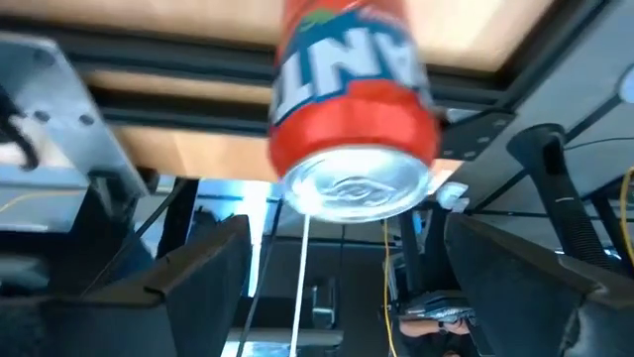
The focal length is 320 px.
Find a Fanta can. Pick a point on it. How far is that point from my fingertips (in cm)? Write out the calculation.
Where the fingertips would meet: at (342, 233), depth: about 10.9 cm
Fanta can: at (353, 118), depth: about 10.3 cm
Forward = object depth - fingertip depth = 10.3 - 10.9 = -0.6 cm
Right of the fingertips: about 0.3 cm
Down from the fingertips: about -3.8 cm
Total distance = sqrt(forward^2 + right^2 + down^2) = sqrt((-0.6)^2 + 0.3^2 + (-3.8)^2) = 3.9 cm
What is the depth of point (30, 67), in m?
0.20
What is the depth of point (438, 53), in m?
0.21
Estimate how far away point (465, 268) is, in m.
0.10
